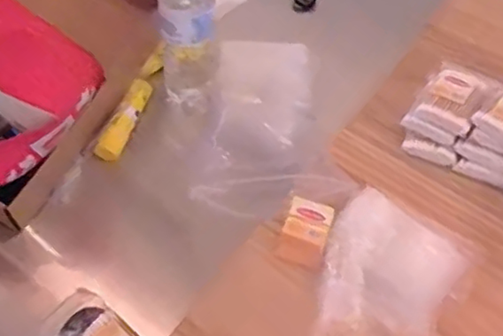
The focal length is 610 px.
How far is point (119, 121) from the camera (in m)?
0.764
